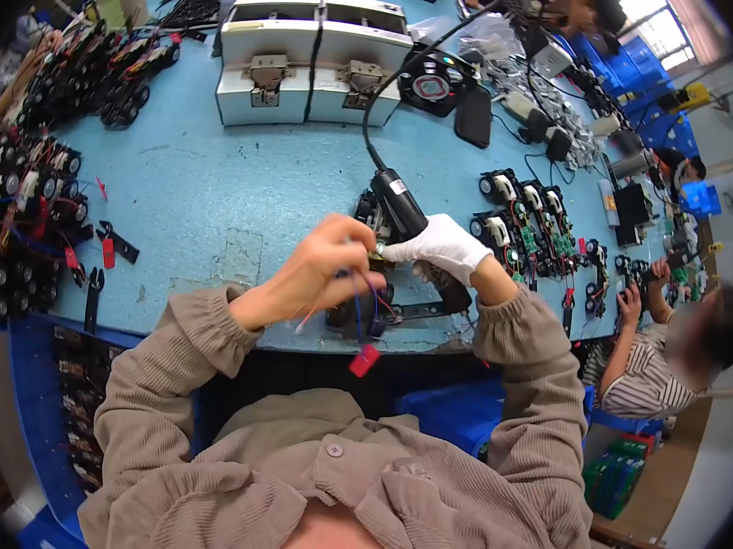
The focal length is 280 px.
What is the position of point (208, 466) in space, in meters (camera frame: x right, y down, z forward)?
(-0.124, 0.150, 0.157)

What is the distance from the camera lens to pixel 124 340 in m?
0.271

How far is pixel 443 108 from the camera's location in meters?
0.443

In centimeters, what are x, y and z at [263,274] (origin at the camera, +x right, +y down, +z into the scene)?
(-12.7, 0.0, 33.6)

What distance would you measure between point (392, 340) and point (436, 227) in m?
0.163

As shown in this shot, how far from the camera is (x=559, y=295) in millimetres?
491

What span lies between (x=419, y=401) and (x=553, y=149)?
75.2cm

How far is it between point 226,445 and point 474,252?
32.7 centimetres

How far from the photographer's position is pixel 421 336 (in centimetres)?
39.0

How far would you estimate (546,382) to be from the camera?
0.252 metres

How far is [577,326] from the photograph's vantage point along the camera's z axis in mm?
516

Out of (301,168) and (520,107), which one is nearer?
(301,168)

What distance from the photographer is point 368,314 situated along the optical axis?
344 millimetres

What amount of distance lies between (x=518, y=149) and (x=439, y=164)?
233mm

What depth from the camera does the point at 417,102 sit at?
0.433 m

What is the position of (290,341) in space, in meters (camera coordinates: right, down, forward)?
(-0.095, 0.083, 0.336)

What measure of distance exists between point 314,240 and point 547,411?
0.305 m

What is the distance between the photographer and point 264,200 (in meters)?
0.349

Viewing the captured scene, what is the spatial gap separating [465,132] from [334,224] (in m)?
0.356

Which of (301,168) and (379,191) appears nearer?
(379,191)
